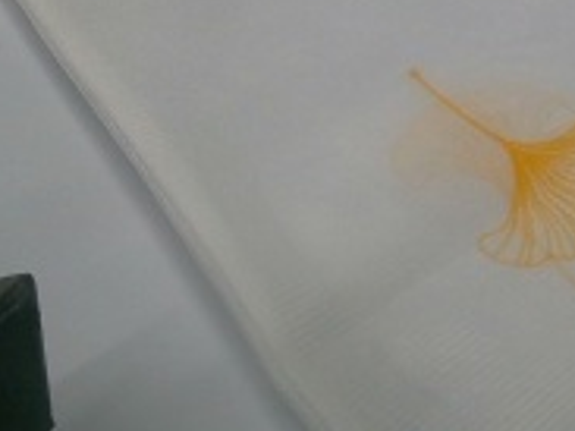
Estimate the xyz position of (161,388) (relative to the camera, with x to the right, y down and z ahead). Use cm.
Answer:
(-2.2, 3.0, 11.6)

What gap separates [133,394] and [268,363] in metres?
0.024

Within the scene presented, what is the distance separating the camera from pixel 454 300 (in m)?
0.138

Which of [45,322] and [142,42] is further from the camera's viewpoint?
[142,42]

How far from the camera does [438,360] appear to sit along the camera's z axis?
13.1cm

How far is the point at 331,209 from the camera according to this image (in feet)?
0.461

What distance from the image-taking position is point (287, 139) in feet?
0.478

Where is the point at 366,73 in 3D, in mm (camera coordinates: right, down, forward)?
(18, -32, 159)

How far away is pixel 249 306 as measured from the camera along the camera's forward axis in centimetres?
12.6

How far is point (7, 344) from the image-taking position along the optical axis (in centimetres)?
7.9

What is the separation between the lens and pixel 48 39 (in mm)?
143

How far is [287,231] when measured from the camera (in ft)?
0.445

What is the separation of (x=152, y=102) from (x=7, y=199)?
3.5 cm

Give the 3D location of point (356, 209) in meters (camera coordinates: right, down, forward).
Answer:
(0.014, -0.001, 0.142)

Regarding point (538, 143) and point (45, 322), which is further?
point (538, 143)

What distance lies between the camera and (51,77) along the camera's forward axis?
139 millimetres

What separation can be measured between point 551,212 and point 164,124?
0.087 meters

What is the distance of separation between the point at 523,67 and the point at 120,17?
0.098 m

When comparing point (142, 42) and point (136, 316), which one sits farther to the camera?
point (142, 42)

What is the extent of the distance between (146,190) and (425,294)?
59mm

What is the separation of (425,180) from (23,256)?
8.4 cm
